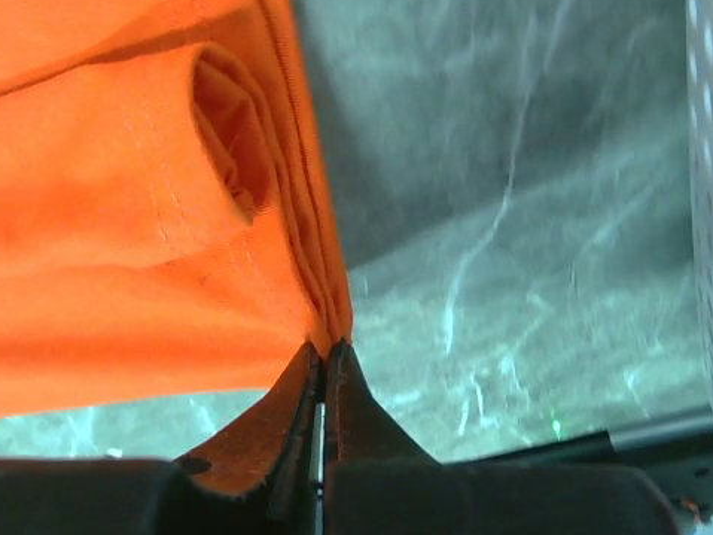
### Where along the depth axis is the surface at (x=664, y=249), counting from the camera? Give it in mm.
Around 165 mm

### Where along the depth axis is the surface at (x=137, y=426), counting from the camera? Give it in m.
Around 0.226 m

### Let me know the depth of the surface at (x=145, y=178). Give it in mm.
Around 123 mm

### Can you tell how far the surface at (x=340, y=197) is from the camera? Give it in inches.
Around 5.9 in

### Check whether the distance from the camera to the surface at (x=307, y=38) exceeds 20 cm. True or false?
False

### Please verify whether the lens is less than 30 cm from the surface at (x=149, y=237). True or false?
True

